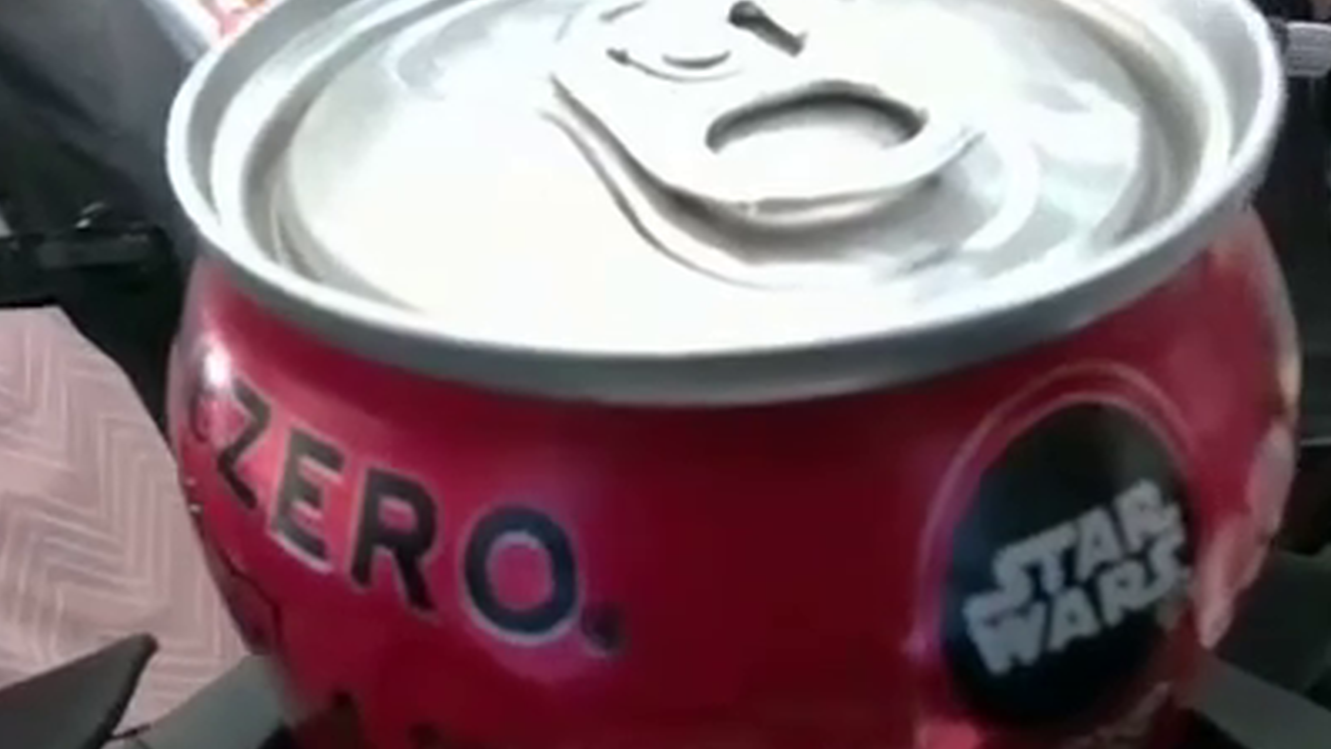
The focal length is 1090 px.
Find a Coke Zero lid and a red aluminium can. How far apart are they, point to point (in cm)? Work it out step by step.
Coke Zero lid: at (683, 142), depth ≈ 6.7 cm
Red aluminium can: at (734, 369), depth ≈ 5.3 cm
Offset across the image ≈ 1.6 cm
Depth offset = 6.7 − 5.3 = 1.4 cm
Distance = √(offset across the image² + depth offset²) = √(1.6² + 1.4²) = 2.1 cm
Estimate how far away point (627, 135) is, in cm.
6.8
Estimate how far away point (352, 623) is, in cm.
6.5
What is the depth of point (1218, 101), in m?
0.064
